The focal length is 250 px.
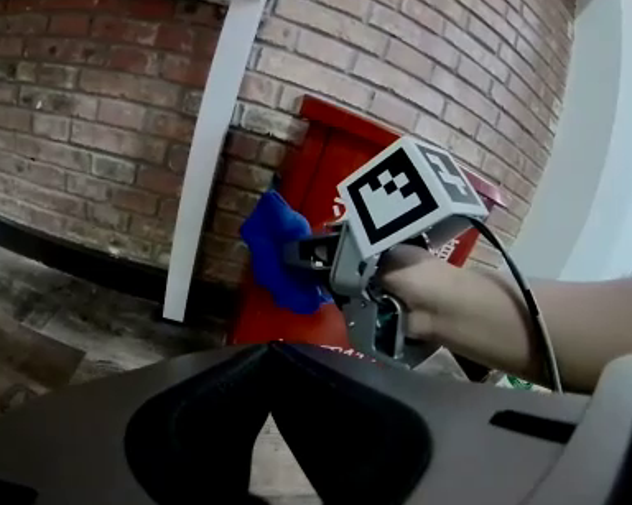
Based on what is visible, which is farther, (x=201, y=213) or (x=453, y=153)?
(x=453, y=153)

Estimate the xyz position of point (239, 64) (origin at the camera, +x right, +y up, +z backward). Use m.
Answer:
(-0.115, 0.304, -0.322)

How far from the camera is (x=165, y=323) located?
52.1 cm

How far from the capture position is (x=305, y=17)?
360mm

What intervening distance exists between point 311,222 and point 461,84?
1.771ft

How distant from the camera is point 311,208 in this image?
0.30m

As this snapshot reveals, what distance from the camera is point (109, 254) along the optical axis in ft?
1.59

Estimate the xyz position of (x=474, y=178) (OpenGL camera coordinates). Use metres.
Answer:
(0.228, 0.098, -0.325)

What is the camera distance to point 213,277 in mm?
578

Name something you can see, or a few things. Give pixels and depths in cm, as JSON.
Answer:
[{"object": "cloth", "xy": [274, 247], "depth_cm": 27.8}]

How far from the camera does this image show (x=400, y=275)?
0.19m

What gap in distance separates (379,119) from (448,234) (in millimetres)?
395

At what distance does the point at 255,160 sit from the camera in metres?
0.47

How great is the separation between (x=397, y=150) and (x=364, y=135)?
119 mm

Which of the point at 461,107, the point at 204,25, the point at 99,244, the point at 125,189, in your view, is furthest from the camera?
the point at 461,107

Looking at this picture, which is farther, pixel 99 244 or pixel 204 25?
pixel 99 244

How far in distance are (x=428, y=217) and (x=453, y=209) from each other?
0.02 meters

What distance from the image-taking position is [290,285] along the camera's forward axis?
28.4 centimetres
